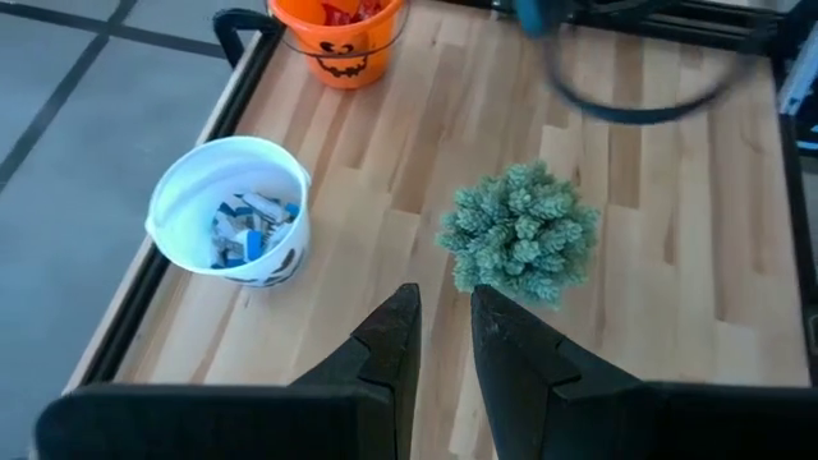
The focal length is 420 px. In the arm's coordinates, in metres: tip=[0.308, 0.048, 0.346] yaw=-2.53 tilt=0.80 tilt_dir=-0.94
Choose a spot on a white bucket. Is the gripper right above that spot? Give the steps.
White bucket: at (234, 165)
Where the gripper would land: (429, 400)
Gap right in the picture ≈ -0.208 m
Gap up in the picture ≈ 0.230 m
Picture right, in the arm's axes = (cos(yaw), sin(yaw)) = (cos(-2.53), sin(-2.53)) = (-0.819, -0.574)
Picture up, in the arm's axes = (-sin(yaw), cos(yaw)) = (0.574, -0.819)
Move = gap right * picture right + gap up * picture up = -0.208 * (-0.819, -0.574) + 0.230 * (0.574, -0.819) = (0.302, -0.069) m
Target = tip + move = (0.308, 0.048) + (0.302, -0.069) = (0.610, -0.021) m
Length of the move = sqrt(0.302^2 + (-0.069)^2) = 0.310 m
Lined up (within 0.02 m)? 0.310 >= 0.02, so no
